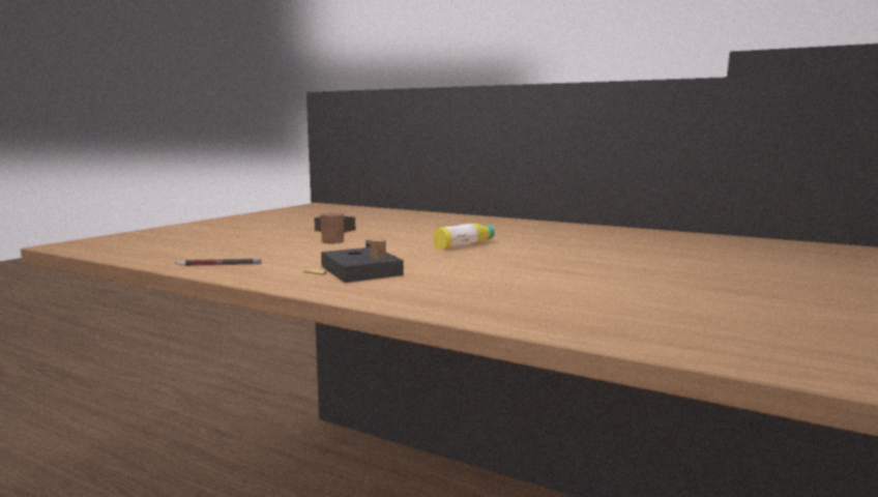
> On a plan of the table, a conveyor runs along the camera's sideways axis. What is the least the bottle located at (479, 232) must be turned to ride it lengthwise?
About 39 deg.
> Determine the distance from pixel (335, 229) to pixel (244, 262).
About 224mm.
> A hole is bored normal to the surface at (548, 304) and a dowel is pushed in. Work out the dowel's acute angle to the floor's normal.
About 0 deg.
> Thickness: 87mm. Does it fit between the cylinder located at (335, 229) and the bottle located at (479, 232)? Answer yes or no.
Yes.
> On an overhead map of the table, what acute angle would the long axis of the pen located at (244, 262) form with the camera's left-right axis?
About 9 deg.
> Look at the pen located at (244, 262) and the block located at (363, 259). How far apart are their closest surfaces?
About 104mm.
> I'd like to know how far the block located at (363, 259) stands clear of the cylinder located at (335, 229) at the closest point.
About 175mm.
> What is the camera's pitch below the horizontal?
About 12 deg.
